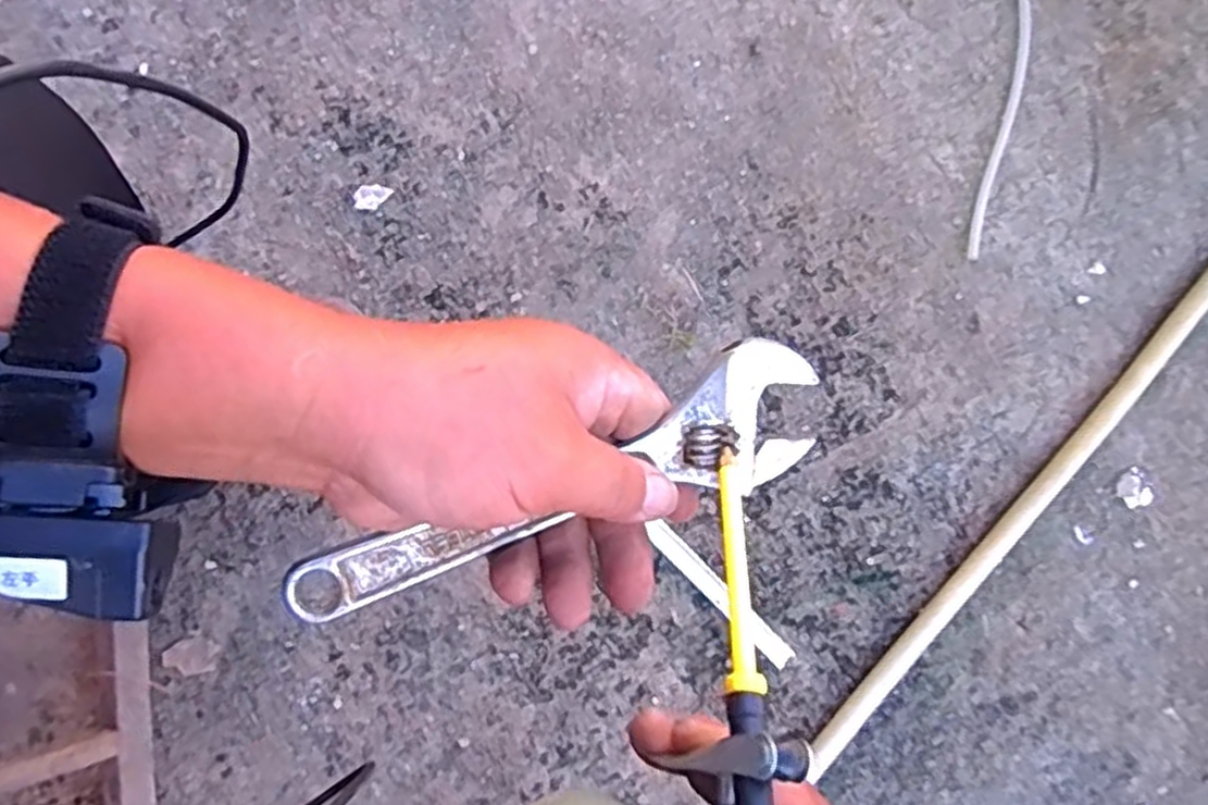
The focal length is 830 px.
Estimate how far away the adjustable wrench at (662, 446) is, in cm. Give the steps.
Edges: (310, 624), (814, 370)
Actual size parallel to the image plane ≈ 19.8 cm
Apparent size = √((814 − 310)² + (624 − 370)²) = 564 px
Depth = focal length × actual size ÷ apparent size = 830 × 19.8 ÷ 564 = 29.1 cm
